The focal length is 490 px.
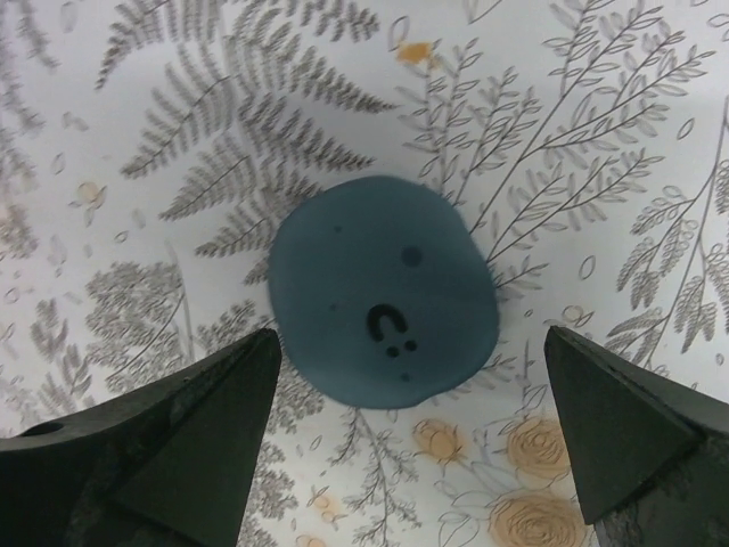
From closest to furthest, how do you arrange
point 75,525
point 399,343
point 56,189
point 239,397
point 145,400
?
1. point 75,525
2. point 145,400
3. point 239,397
4. point 399,343
5. point 56,189

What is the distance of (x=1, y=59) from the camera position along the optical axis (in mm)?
183

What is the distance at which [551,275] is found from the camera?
152 mm

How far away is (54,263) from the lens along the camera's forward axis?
0.212m

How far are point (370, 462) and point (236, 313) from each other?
0.081m

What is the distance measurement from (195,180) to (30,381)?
143mm

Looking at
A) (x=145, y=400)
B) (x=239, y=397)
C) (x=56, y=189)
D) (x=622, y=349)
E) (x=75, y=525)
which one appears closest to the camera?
(x=75, y=525)

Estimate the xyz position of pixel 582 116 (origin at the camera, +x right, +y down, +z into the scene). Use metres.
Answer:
(0.062, -0.044, 0.133)

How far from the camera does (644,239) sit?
0.140 m

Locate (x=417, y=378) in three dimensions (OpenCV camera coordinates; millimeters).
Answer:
(20, 39, 180)

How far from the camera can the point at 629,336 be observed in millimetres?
152

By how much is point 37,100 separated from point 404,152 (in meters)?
0.133

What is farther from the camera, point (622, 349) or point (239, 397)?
point (622, 349)

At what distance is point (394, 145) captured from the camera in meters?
0.152

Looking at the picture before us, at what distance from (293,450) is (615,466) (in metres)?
0.148

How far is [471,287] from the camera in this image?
16.1cm

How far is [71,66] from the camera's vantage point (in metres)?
0.176

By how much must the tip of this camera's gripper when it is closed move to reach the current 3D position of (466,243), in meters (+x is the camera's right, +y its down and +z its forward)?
(0.018, -0.030, 0.008)

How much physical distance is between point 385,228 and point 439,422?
78 mm

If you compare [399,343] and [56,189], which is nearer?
[399,343]

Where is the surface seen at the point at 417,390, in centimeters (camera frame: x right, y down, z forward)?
(2.0, 4.3, 18.2)

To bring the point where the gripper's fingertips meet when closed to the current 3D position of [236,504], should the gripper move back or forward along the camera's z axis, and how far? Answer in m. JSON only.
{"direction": "back", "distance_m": 0.030}

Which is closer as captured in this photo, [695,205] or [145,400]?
[145,400]

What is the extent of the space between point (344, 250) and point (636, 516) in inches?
4.50

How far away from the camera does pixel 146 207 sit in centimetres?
18.8

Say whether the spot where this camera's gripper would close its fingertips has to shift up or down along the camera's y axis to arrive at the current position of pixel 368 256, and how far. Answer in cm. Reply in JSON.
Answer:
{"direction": "up", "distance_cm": 2.6}

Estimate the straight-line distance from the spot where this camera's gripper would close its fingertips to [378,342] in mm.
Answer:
32
